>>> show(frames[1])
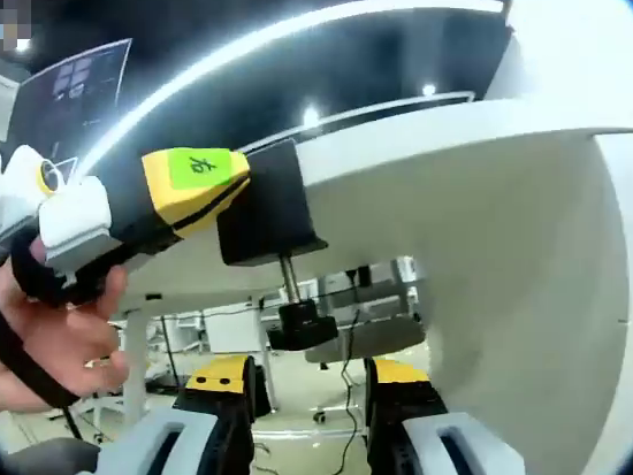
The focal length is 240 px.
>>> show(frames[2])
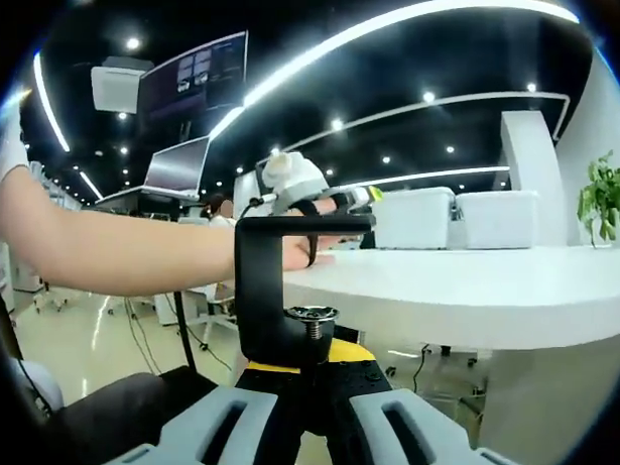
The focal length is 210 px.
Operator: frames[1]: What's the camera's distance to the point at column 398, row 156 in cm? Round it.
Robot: around 11 centimetres
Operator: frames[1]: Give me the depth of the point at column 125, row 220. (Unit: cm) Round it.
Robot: around 7 centimetres
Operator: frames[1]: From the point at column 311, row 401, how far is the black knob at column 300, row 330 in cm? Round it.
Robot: around 136 centimetres
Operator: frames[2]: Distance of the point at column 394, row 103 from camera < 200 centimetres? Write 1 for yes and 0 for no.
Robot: 0
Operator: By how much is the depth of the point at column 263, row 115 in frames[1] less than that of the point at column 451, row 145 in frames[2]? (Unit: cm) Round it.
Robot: 54 centimetres
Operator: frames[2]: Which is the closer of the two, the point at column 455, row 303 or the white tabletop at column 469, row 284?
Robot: the point at column 455, row 303
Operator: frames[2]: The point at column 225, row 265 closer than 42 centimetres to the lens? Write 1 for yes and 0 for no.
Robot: 1
